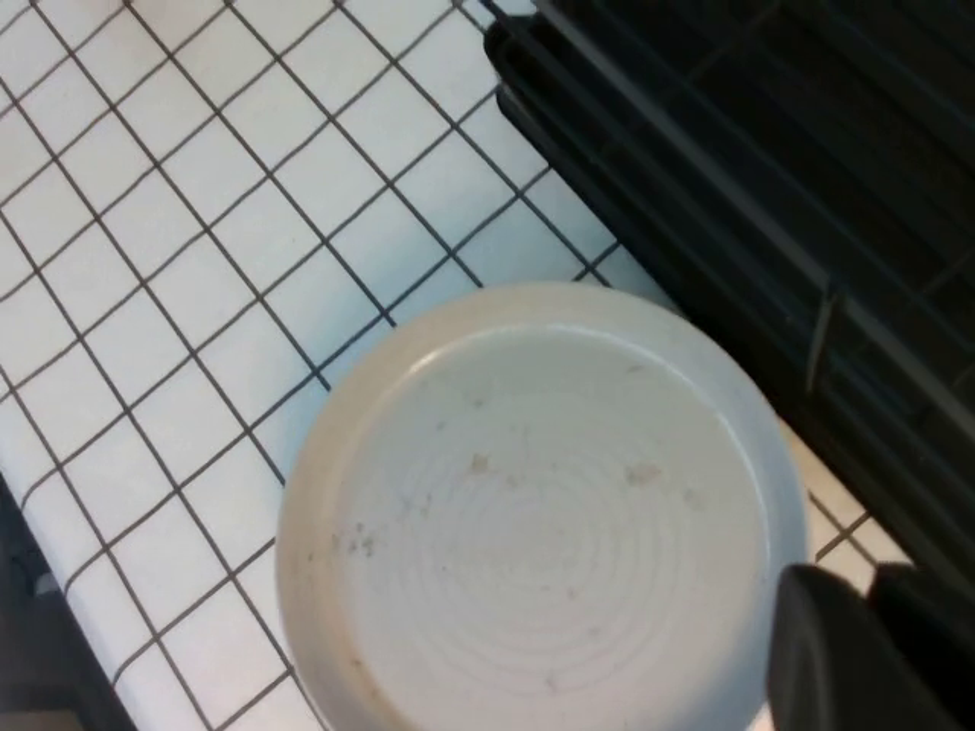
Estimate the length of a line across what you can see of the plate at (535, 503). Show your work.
Physical span ≈ 19.8 cm
Edge pixels: (282, 507), (803, 507)
Span in pixels = 803 - 282 = 521 px
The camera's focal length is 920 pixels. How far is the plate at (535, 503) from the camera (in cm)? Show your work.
Distance from the camera = focal length * physical span / span in pixels = 920 * 19.8 / 521 = 35.0 cm
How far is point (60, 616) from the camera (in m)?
0.423
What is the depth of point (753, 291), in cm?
37.3
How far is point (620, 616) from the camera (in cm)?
34.3
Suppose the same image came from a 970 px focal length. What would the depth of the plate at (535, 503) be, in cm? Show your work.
Distance from the camera = focal length * physical span / span in pixels = 970 * 19.8 / 521 = 36.9 cm
